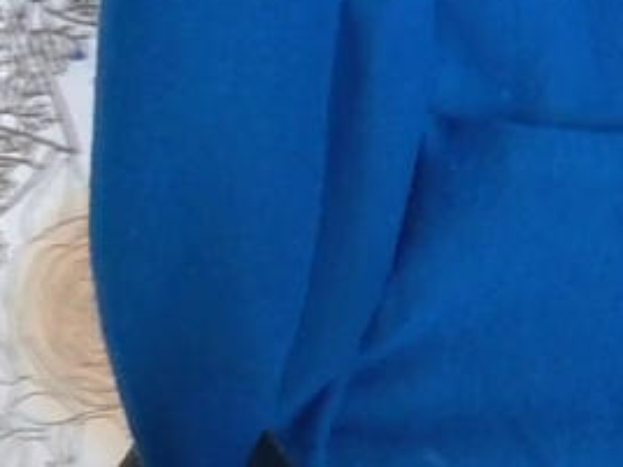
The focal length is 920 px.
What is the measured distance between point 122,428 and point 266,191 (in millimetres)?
54

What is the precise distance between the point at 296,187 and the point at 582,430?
6.3cm

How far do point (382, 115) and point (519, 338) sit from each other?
4.2cm

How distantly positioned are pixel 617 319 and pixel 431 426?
0.113ft

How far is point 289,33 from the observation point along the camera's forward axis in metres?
0.14

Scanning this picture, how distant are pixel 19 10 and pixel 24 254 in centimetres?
4.1

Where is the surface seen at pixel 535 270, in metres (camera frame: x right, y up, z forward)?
(0.035, -0.006, 0.150)

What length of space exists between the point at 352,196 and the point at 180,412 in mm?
45

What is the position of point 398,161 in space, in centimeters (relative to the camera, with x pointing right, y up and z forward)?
(1.3, 1.1, 14.6)

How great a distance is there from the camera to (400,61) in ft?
0.47

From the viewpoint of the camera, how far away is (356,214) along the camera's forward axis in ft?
0.47

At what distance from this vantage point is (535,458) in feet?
0.50

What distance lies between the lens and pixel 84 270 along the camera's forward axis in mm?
155

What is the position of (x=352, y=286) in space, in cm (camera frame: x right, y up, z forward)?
(0.6, -0.9, 14.4)

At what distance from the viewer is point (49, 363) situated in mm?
156

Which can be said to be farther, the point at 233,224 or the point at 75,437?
the point at 75,437

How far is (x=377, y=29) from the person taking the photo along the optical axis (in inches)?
5.63

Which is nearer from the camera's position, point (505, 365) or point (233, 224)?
point (233, 224)

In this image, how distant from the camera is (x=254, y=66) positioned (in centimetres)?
13.2

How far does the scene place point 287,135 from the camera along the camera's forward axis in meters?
0.14
